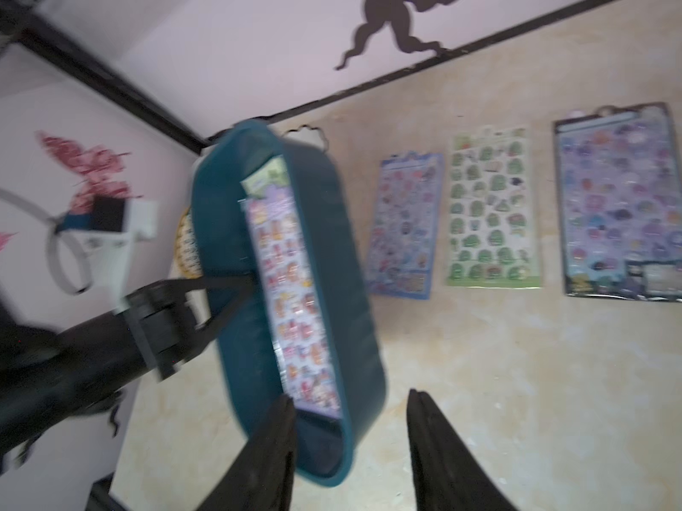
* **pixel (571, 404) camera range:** 0.251 m
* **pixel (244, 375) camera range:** 0.302 m
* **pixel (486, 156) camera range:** 0.352 m
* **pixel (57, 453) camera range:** 0.587 m
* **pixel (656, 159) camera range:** 0.260 m
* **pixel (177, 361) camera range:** 0.249 m
